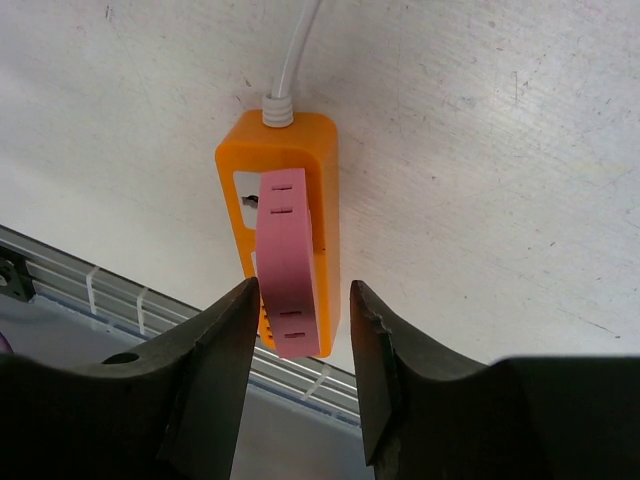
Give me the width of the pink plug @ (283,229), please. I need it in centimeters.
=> about 1.8 centimeters
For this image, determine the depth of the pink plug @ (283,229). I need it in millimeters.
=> about 130 millimeters
